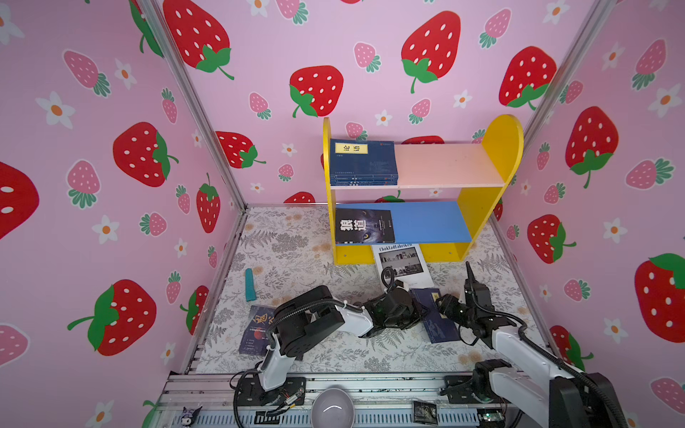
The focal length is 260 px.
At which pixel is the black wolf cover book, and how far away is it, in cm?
(354, 225), 95.4 cm
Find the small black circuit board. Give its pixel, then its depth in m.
(426, 414), 0.699 m
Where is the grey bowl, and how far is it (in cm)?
(332, 407), 71.9 cm
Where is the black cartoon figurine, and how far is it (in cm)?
(189, 415), 69.2 cm
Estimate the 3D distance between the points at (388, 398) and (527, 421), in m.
0.372
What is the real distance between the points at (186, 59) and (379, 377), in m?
1.139
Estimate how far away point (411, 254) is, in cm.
100.7
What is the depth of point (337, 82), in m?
0.871
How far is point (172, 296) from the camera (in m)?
0.797
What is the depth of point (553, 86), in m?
0.856
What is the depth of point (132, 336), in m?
0.650
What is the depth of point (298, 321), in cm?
50.3
